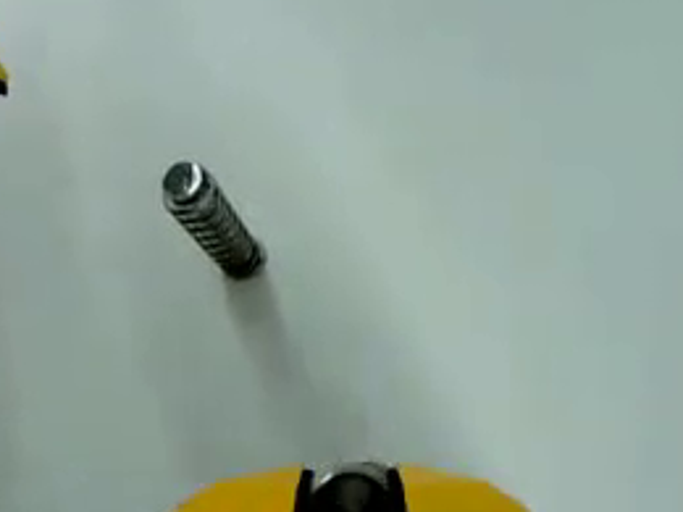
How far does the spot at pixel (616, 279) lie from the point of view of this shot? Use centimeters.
17.3cm

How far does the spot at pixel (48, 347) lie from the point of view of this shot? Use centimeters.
19.0cm

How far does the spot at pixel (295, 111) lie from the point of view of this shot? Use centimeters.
21.4cm

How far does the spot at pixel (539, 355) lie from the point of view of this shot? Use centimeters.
16.8cm

